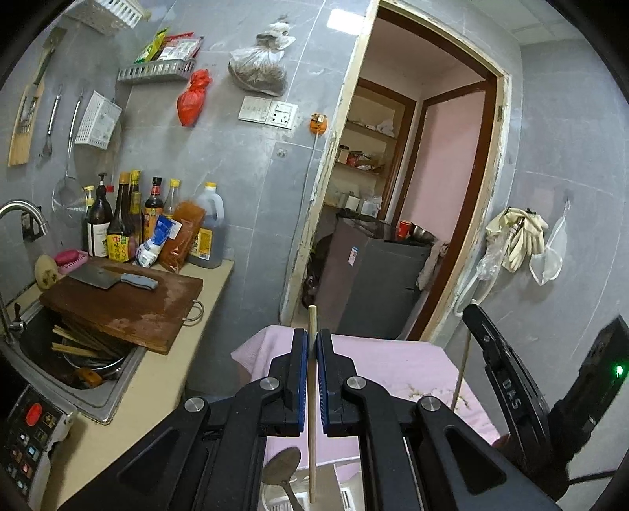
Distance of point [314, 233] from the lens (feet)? 2.6 feet
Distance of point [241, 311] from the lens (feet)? 2.9 feet
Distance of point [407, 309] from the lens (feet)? 4.7 feet
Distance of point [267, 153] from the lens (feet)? 2.2 feet
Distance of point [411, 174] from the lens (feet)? 5.7 feet
